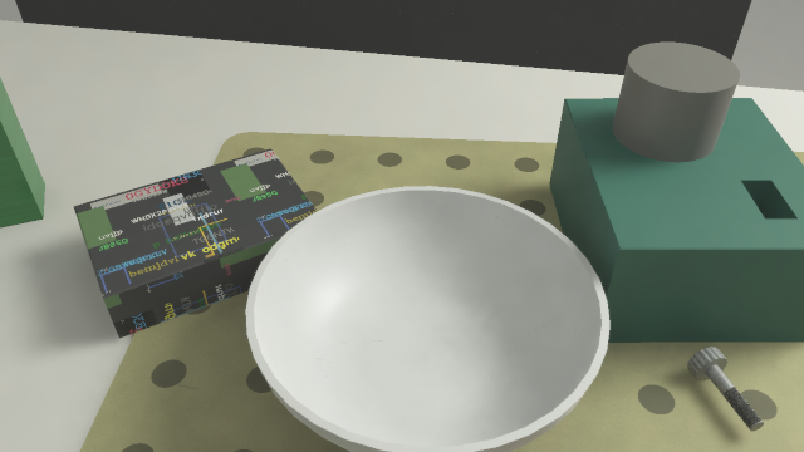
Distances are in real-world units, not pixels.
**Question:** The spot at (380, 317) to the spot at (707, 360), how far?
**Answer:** 13.6 cm

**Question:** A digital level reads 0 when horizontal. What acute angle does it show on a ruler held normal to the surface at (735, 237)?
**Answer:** 90 degrees

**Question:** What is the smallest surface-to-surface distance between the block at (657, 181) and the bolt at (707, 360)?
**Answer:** 1.2 cm

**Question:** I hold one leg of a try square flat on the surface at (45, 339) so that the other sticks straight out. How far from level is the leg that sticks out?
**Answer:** 90 degrees

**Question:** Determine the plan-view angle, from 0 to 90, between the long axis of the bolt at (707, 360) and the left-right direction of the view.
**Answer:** 73 degrees

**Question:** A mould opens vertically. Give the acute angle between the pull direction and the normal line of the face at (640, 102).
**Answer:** 90 degrees

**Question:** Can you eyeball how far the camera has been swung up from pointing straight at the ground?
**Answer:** 49 degrees

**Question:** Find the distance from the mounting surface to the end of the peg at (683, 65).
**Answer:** 3.5 cm

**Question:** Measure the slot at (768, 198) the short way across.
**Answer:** 1.3 cm

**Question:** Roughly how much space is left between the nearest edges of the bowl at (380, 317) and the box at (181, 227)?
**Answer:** 0.9 cm

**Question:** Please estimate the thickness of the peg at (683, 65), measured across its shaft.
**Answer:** 4.7 cm

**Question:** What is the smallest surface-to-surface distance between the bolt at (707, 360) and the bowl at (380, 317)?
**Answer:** 4.6 cm

